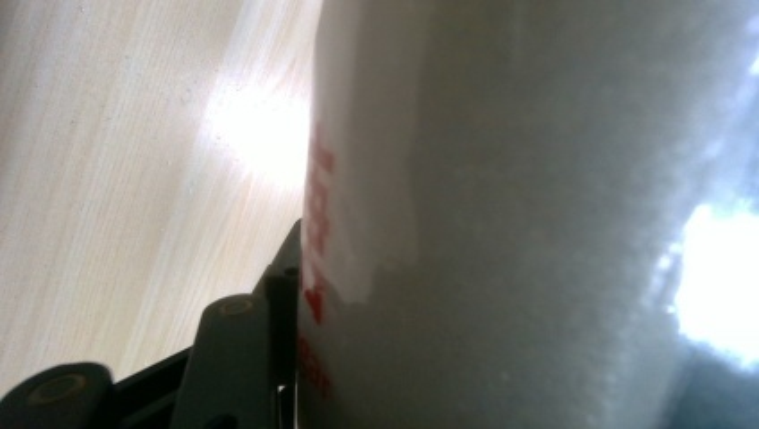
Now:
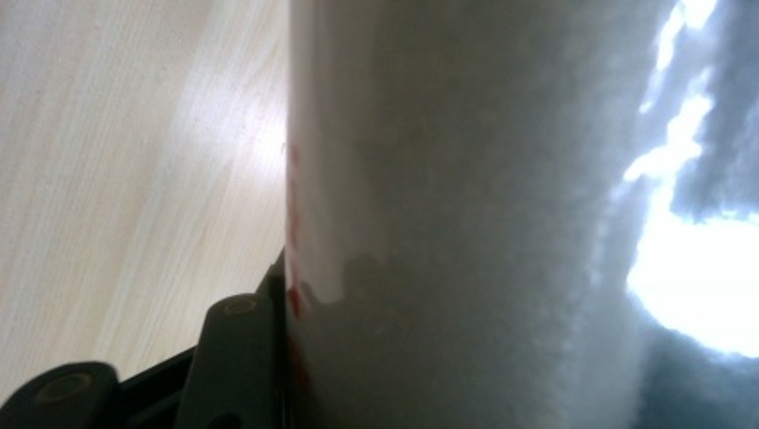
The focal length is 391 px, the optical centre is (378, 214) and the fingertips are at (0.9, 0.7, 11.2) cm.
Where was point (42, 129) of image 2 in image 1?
[75, 157]
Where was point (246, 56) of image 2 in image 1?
[265, 72]
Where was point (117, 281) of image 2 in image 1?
[142, 297]
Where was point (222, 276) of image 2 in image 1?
[242, 285]
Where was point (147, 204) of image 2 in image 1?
[171, 222]
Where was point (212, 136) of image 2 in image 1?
[232, 153]
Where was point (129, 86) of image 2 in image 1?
[156, 110]
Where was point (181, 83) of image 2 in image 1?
[204, 103]
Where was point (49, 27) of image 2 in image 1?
[83, 60]
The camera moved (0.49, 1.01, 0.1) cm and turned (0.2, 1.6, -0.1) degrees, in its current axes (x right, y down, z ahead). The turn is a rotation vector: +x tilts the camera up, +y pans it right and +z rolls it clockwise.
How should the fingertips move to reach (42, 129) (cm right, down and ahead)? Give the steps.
In image 1: (75, 157)
Lens distortion: small
With the camera's turn undone = (75, 157) rotated by (-0.2, -1.6, 0.1) degrees = (57, 157)
Shift in y = 157 - 129 = 28 px
Pixels from centre = 157 - 214 = -57 px
Depth = (focal length * move down - pixels from centre * move ahead) / shift = (391 * 1.01 - (-57) * 0.1) / 28 = (394.91 - (-5.7)) / 28 = 400.61 / 28 = 14.3 cm
Right of the camera: about -12.5 cm
Down from the camera: about -3.2 cm
From the fingertips = (right, down, depth) - fingertips = (-12.5, -3.2, 14.3) - (0.9, 0.7, 11.2) = (-13.4, -3.9, 3.1) cm
Would the fingertips close on that exact spot? no
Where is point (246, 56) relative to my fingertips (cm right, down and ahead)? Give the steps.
In image 1: (265, 72)
Lens distortion: small
With the camera's turn undone = (265, 72) rotated by (-0.2, -1.6, 0.1) degrees = (253, 72)
Shift in y = 72 - 56 = 16 px
Pixels from centre = 72 - 214 = -142 px
Depth = (focal length * move down - pixels from centre * move ahead) / shift = (391 * 1.01 - (-142) * 0.1) / 16 = (394.91 - (-14.2)) / 16 = 409.11 / 16 = 25.6 cm
Right of the camera: about -8.8 cm
Down from the camera: about -10.5 cm
From the fingertips = (right, down, depth) - fingertips = (-8.8, -10.5, 25.6) - (0.9, 0.7, 11.2) = (-9.7, -11.2, 14.4) cm
Would the fingertips close on that exact spot? no
